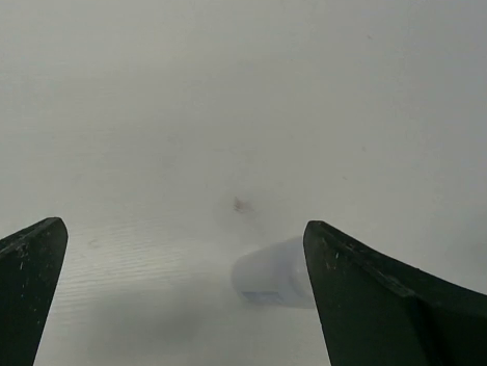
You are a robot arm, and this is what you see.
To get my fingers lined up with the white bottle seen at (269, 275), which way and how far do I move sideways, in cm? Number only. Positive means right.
4.8
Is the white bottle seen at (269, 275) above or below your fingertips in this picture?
below
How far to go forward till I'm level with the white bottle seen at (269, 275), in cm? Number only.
3.3
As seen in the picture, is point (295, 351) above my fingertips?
no
